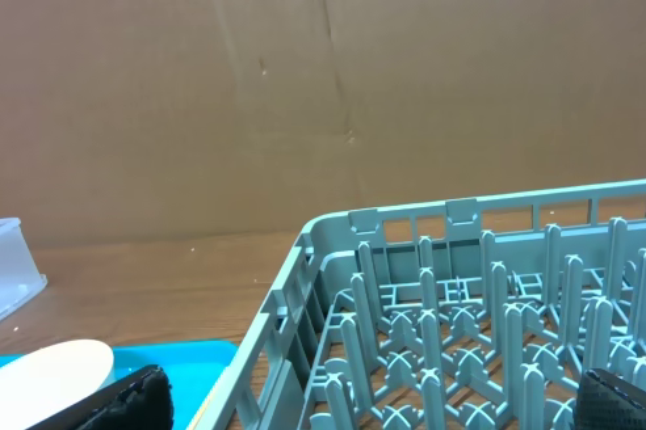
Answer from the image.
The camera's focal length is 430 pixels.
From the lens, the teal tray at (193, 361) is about 16.0in away.
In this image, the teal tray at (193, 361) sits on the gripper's left.
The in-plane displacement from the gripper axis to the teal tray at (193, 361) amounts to 6.8in left and 8.2in down.
